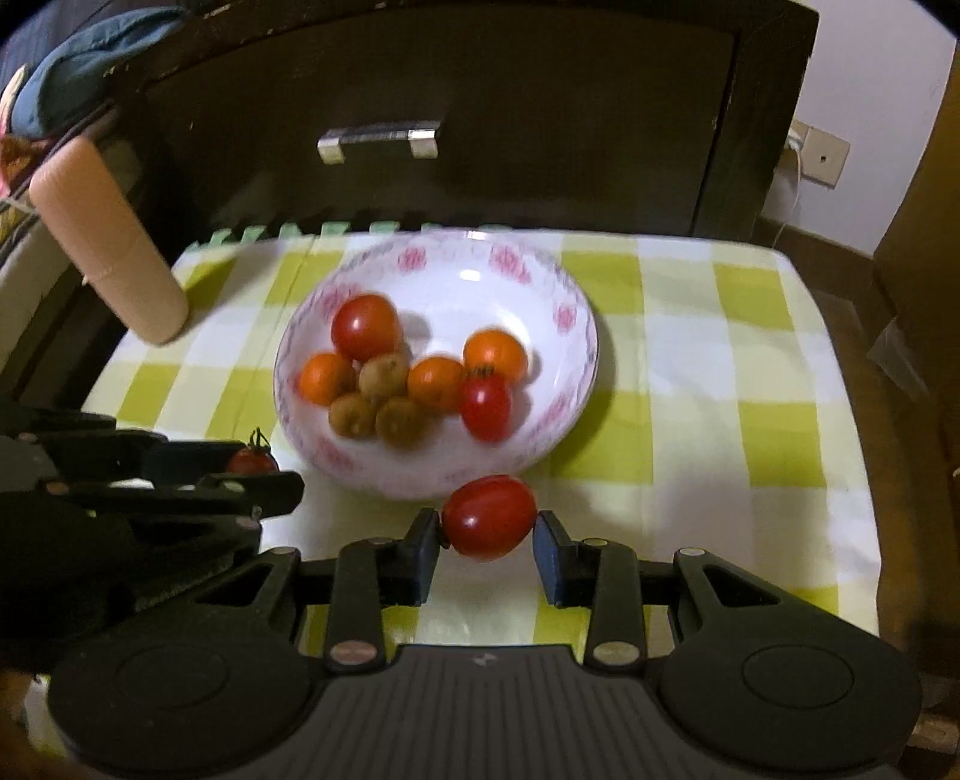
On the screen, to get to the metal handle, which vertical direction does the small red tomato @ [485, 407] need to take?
up
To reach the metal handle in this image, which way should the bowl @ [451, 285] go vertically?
up
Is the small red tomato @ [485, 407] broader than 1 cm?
Yes
